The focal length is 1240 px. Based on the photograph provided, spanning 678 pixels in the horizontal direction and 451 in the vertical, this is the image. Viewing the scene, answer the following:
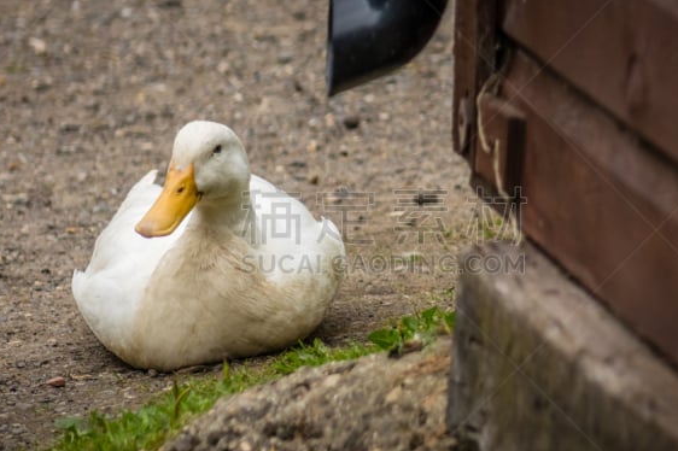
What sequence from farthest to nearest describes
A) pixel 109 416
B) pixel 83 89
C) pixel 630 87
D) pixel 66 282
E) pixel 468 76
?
pixel 83 89 > pixel 66 282 > pixel 109 416 > pixel 468 76 > pixel 630 87

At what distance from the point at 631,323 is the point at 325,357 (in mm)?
1735

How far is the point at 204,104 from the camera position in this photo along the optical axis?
7577 millimetres

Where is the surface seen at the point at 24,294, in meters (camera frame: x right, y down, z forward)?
(-1.37, 0.30, 5.47)

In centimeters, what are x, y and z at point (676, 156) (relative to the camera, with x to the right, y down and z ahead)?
(65, -13, 239)

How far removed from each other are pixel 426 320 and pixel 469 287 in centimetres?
95

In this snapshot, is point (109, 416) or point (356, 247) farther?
point (356, 247)

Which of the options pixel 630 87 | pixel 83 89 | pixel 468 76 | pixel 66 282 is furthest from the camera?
pixel 83 89

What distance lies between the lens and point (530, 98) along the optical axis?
300cm

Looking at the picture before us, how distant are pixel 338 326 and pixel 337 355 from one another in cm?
83

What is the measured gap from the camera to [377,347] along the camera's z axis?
403 centimetres

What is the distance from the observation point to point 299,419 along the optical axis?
3356mm

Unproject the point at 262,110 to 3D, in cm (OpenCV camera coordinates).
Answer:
(-46, -69, 742)

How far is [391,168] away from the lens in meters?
6.59

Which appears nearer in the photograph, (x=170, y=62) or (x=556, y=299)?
(x=556, y=299)

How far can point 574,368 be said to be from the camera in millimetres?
2578

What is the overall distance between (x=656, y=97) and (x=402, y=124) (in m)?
4.71

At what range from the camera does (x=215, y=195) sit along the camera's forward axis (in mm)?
4621

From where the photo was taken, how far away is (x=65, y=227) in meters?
6.18

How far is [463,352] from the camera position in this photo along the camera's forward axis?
3.07 metres

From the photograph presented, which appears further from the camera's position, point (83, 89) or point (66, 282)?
point (83, 89)

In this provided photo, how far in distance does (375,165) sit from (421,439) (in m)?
3.54

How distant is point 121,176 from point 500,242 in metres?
3.97
